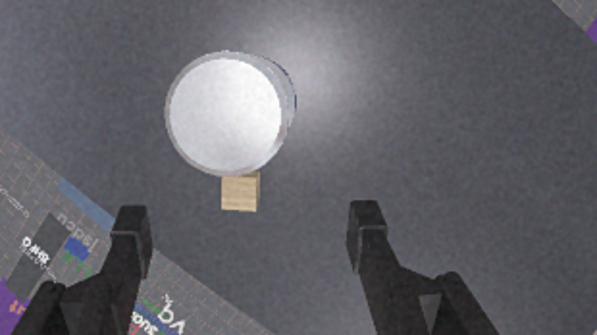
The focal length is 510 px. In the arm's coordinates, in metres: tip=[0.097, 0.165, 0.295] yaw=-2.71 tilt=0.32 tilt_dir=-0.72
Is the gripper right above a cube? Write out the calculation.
Cube: pixel (241, 191)
Where the gripper would land: (284, 141)
Gap right in the picture: about -0.029 m
Gap up in the picture: about -0.033 m
Picture right, in the arm's axes = (cos(yaw), sin(yaw)) = (cos(-2.71), sin(-2.71)) = (-0.908, -0.418)
Picture up, in the arm's axes = (-sin(yaw), cos(yaw)) = (0.418, -0.908)
Move = gap right * picture right + gap up * picture up = -0.029 * (-0.908, -0.418) + (-0.033) * (0.418, -0.908) = (0.013, 0.042) m
New position = tip + move = (0.097, 0.165) + (0.013, 0.042) = (0.110, 0.207) m
Length of the move = sqrt(0.013^2 + 0.042^2) = 0.044 m
Lined up (within 0.02 m)? 0.044 >= 0.02, so no
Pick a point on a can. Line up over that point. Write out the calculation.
Can: pixel (230, 112)
Where the gripper would land: (284, 141)
Gap right in the picture: about -0.020 m
Gap up in the picture: about 0.032 m
Picture right, in the arm's axes = (cos(yaw), sin(yaw)) = (cos(-2.71), sin(-2.71)) = (-0.908, -0.418)
Picture up, in the arm's axes = (-sin(yaw), cos(yaw)) = (0.418, -0.908)
Move = gap right * picture right + gap up * picture up = -0.020 * (-0.908, -0.418) + 0.032 * (0.418, -0.908) = (0.032, -0.021) m
New position = tip + move = (0.097, 0.165) + (0.032, -0.021) = (0.129, 0.144) m
Length of the move = sqrt(0.032^2 + (-0.021)^2) = 0.038 m
Lined up to begin with (within 0.02 m)? 0.038 >= 0.02, so no
